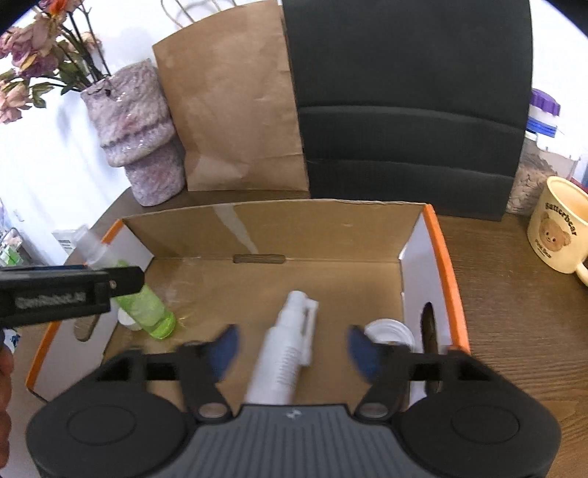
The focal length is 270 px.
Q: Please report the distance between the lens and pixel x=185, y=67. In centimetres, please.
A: Pixel x=185, y=67 sits about 28.3 cm away.
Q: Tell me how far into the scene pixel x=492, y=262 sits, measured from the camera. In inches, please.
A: About 9.3 in.
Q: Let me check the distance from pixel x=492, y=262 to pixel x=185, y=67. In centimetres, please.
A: I get 45.6 cm.
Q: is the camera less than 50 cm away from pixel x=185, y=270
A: yes
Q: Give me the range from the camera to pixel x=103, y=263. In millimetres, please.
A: Roughly 166 mm.
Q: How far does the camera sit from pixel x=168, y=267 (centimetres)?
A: Somewhere near 30.3 cm.
